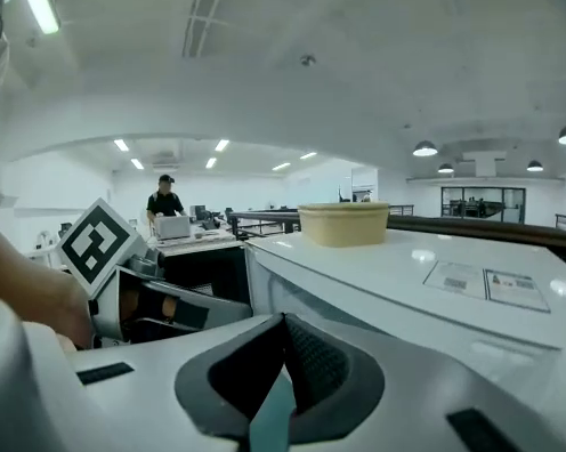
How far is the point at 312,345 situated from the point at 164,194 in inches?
120.44

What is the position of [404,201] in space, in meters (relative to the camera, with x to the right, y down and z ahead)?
(4.037, -0.846, 5.008)

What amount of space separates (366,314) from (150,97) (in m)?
3.109

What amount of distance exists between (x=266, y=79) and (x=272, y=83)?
0.118 metres

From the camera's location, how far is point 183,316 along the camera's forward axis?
12.2 centimetres

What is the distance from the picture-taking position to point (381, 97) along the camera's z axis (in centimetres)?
245.5

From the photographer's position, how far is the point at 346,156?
360.2 cm

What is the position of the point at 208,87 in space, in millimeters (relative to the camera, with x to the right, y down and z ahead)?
(-1101, -2037, 2047)

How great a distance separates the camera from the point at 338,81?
2320 mm

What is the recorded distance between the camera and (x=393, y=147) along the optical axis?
3.774 metres

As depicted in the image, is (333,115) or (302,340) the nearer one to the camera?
(302,340)

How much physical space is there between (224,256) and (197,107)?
9.086ft

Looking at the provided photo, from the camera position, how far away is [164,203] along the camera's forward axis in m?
2.424

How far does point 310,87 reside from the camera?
2438mm

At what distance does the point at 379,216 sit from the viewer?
21.7cm

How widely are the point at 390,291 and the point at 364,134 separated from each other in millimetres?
4212

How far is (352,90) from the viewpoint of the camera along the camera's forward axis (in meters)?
2.461

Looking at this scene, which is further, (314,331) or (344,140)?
(344,140)

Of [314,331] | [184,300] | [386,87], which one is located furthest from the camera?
[386,87]

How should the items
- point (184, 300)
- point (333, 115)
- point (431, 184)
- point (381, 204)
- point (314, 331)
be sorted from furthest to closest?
point (431, 184) > point (333, 115) > point (381, 204) > point (184, 300) > point (314, 331)

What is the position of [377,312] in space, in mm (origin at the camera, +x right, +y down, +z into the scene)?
(64, 58, 101)

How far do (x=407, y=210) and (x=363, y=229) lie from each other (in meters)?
6.203
